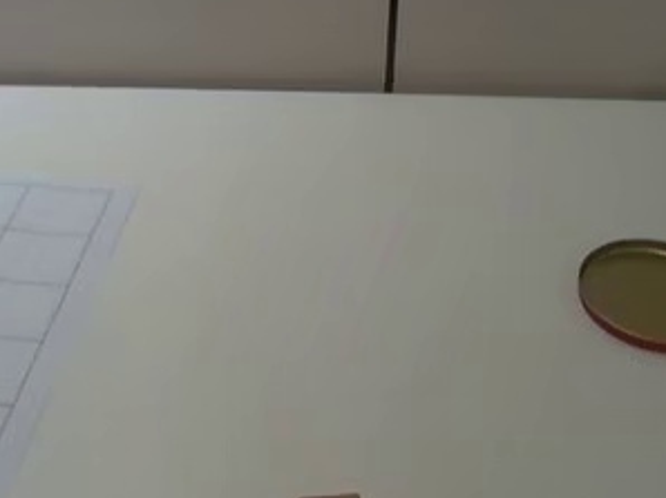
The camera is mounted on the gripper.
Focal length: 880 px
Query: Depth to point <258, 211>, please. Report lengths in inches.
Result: Approx. 16.2 in.
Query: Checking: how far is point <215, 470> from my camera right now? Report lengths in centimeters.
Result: Approx. 31.7 cm.
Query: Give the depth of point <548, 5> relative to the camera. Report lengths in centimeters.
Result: Approx. 48.2 cm.
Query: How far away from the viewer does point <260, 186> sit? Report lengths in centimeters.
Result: Approx. 42.6 cm.
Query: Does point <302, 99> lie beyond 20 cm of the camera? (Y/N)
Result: Y.
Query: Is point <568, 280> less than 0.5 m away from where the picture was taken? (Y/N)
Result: Y.
